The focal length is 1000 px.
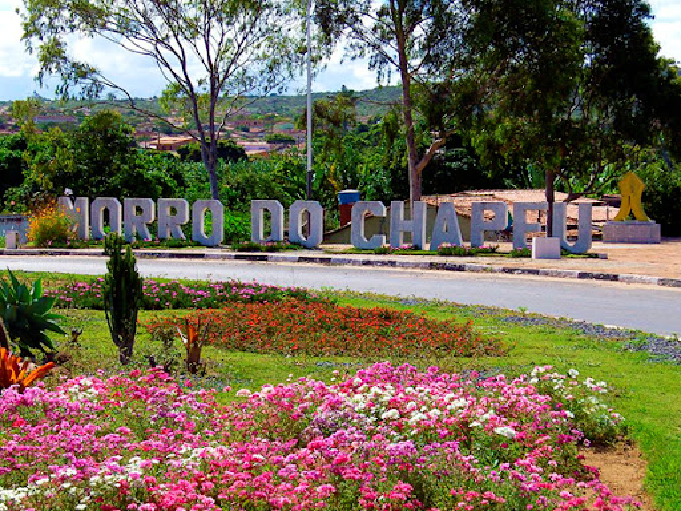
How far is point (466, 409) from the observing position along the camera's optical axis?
685cm

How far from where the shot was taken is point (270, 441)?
664 cm

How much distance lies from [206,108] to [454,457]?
116ft

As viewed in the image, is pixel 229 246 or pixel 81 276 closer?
pixel 81 276

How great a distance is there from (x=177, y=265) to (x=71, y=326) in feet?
39.3

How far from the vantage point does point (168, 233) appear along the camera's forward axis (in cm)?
3151

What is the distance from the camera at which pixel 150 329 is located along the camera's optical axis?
12197 millimetres

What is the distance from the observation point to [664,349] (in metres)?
11.1

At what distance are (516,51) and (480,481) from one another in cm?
2797

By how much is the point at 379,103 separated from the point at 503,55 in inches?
169

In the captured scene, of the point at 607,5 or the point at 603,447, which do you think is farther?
the point at 607,5

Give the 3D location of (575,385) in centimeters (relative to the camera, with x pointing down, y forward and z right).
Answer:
(104, 799, 189)

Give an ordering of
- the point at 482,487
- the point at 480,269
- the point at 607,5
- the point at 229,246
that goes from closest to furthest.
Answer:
1. the point at 482,487
2. the point at 480,269
3. the point at 229,246
4. the point at 607,5

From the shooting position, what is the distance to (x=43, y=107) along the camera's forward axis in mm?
36065

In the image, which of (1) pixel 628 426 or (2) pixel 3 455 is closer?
(2) pixel 3 455

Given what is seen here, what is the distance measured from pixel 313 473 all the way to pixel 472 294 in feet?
42.4

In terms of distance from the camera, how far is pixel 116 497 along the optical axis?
514cm

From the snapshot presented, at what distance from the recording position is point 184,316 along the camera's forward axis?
14.0 metres

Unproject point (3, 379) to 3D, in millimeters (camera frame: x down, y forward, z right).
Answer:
(973, 7855, -2638)

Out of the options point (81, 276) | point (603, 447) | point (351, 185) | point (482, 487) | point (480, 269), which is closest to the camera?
point (482, 487)

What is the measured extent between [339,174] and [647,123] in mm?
13548

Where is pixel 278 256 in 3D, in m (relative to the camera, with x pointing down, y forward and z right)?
(0.02, 26.99, -1.67)

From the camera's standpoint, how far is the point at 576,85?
34.4 metres
